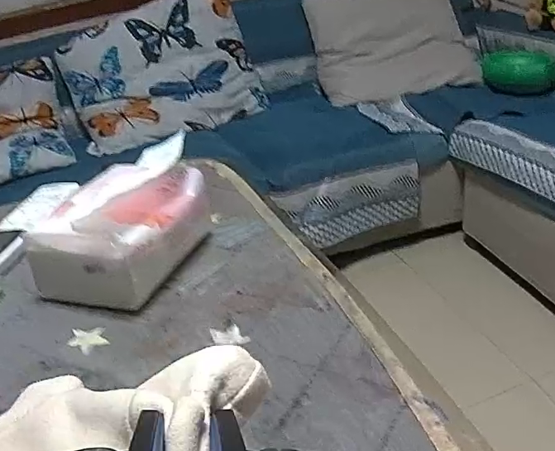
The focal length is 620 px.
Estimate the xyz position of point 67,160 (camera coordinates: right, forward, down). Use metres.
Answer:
(-0.608, 1.719, -0.195)

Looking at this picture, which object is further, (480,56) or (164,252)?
(480,56)

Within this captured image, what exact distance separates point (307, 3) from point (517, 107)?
835 millimetres

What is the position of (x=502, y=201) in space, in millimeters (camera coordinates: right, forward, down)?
(586, 1524, -69)

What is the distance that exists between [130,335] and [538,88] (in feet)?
6.092

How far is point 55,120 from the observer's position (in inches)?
73.23

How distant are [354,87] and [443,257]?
693mm

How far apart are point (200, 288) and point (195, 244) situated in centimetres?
5.1

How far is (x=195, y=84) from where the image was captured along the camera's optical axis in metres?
1.946

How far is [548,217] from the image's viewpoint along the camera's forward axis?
1366mm

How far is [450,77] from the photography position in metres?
2.070

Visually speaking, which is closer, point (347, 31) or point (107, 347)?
point (107, 347)

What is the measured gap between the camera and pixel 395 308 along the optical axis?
4.995ft

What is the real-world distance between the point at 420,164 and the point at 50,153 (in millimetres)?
1061

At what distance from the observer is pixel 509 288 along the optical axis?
1542 millimetres

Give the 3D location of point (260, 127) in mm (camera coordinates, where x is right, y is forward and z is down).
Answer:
(-49, 1871, -298)

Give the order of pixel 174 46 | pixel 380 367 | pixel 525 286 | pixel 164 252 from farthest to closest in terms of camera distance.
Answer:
pixel 174 46 > pixel 525 286 > pixel 164 252 > pixel 380 367

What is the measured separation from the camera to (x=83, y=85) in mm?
1865

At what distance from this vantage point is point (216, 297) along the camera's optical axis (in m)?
0.397

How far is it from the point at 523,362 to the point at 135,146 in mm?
1236

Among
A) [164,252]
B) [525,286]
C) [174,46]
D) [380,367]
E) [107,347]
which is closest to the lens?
[380,367]

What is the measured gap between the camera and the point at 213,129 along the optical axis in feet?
6.257
